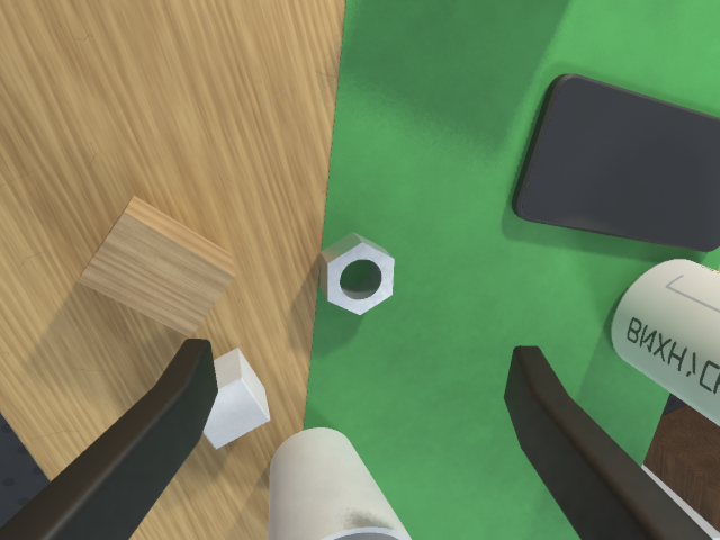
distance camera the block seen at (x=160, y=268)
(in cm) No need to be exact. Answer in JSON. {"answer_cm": 20}
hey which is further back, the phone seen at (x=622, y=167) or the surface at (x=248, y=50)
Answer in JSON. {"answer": "phone seen at (x=622, y=167)"}
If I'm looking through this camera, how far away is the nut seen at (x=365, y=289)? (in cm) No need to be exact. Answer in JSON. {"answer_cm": 25}
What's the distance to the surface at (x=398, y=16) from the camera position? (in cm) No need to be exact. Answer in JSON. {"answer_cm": 21}
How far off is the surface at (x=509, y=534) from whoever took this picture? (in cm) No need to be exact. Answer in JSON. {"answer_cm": 36}
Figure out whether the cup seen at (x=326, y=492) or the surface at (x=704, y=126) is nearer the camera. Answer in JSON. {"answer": "cup seen at (x=326, y=492)"}
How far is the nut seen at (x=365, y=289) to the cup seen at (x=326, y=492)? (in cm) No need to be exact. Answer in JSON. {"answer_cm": 9}
